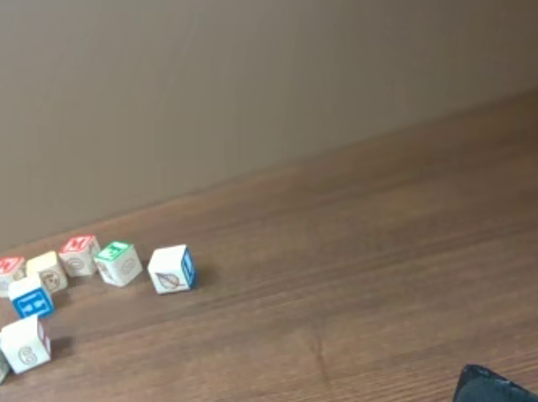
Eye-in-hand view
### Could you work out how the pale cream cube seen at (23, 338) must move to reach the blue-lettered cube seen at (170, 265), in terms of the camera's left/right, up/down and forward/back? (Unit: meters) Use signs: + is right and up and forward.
0.114, 0.053, 0.035

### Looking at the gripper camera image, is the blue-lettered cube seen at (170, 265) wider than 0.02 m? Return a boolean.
true

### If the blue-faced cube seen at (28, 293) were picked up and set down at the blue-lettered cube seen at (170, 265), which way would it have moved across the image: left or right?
right

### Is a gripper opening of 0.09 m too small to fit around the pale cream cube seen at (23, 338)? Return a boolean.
false

